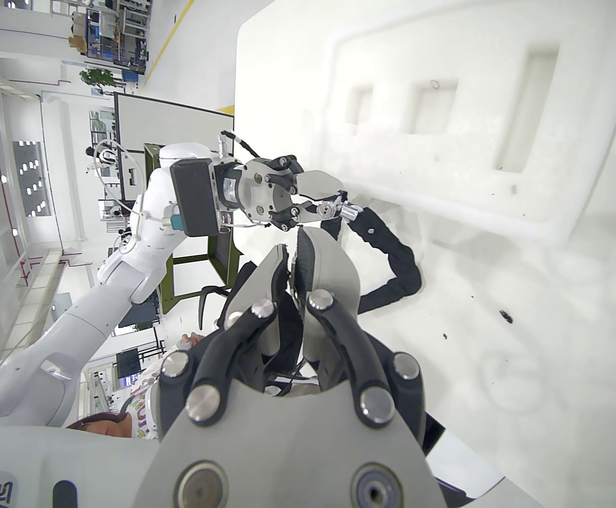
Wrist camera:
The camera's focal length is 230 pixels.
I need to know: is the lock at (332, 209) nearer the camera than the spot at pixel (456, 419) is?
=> yes
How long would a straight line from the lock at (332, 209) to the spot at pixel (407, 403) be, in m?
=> 0.184 m
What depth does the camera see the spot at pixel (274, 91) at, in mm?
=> 462 mm
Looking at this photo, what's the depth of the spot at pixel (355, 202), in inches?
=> 14.0 in
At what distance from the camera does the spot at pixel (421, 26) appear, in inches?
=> 8.5 in
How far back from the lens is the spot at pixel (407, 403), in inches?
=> 2.5 in
